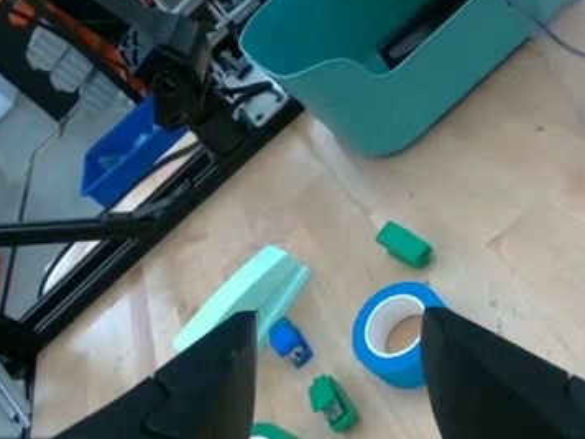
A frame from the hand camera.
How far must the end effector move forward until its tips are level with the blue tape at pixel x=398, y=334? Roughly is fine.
21 cm
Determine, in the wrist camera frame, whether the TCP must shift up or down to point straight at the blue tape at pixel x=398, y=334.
down
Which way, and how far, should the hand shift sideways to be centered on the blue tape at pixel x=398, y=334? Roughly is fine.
right by 6 cm
